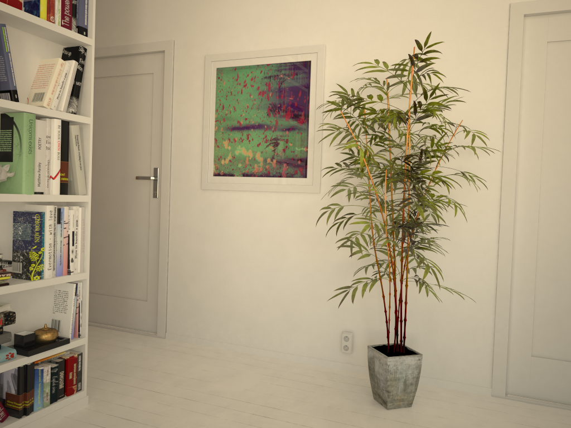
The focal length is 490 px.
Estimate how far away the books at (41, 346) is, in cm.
212.9
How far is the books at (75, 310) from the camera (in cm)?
228.8
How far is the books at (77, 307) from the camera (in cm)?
231.6
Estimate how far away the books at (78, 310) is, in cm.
231.8
